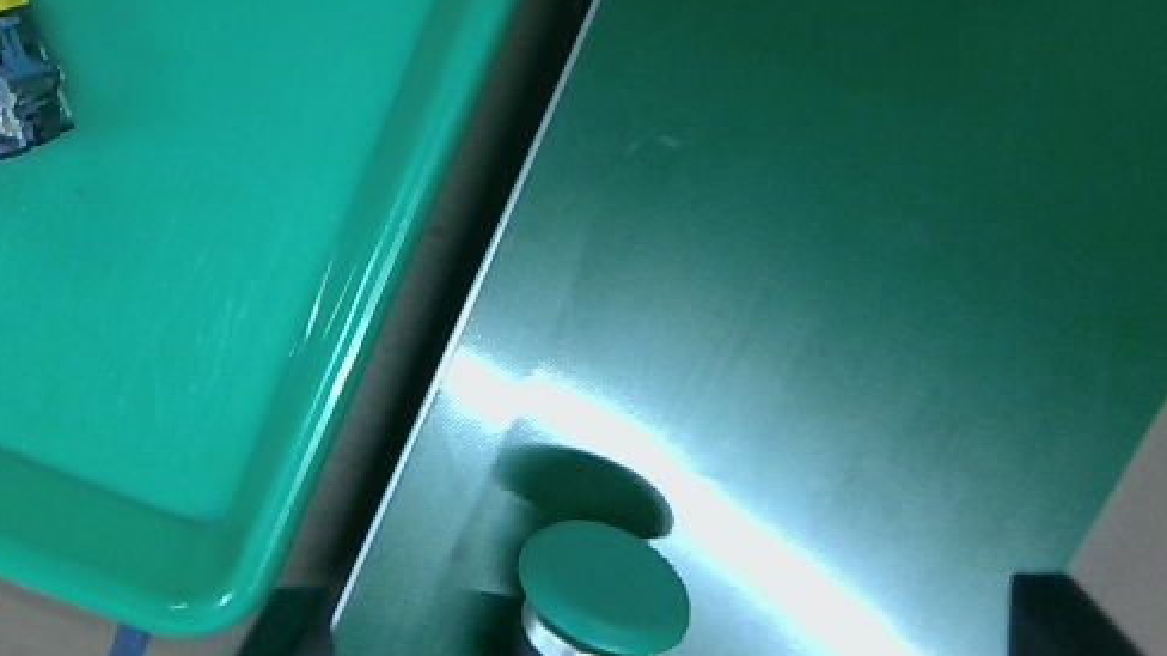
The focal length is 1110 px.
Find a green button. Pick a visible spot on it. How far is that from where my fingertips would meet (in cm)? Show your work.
Where the fingertips would meet: pixel (662, 604), depth ≈ 16.0 cm
Green button: pixel (601, 587), depth ≈ 24.3 cm
Ahead = object depth - fingertip depth = 24.3 - 16.0 = 8.3 cm
Right of the fingertips ≈ -0.7 cm
Down from the fingertips ≈ 2.6 cm
Straight-line distance = sqrt(ahead^2 + right^2 + down^2) = sqrt(8.3^2 + (-0.7)^2 + 2.6^2) = 8.7 cm
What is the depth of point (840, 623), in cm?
26.3
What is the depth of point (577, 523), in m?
0.255
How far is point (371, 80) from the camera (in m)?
0.296
